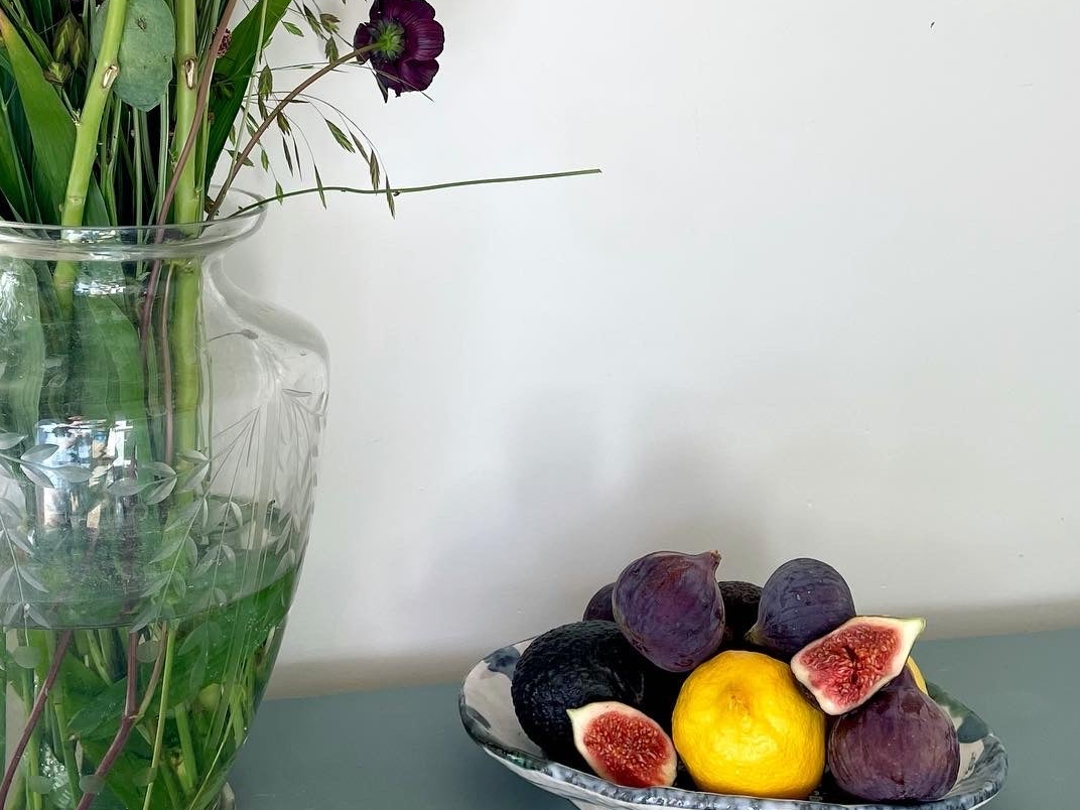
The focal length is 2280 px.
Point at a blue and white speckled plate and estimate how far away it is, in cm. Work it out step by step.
Pixel: (706, 804)
Edge pixels: (466, 733), (989, 798)
Size in the image = √((989 − 466)² + (798 − 733)²) = 527 px
Physical size ≈ 20.8 cm
Distance from the camera = focal length × physical size ÷ size in the image = 2280 × 20.8 ÷ 527 = 90.0 cm
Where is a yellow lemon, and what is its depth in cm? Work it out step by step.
Pixel: (750, 727)
Edge pixels: (688, 680), (818, 780)
Size in the image = √((818 − 688)² + (780 − 680)²) = 164 px
Physical size ≈ 6.5 cm
Distance from the camera = focal length × physical size ÷ size in the image = 2280 × 6.5 ÷ 164 = 90.4 cm
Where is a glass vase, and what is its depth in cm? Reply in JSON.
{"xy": [97, 541], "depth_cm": 81.4}
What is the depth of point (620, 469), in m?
1.103
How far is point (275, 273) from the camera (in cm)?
102.9
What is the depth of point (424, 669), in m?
1.088
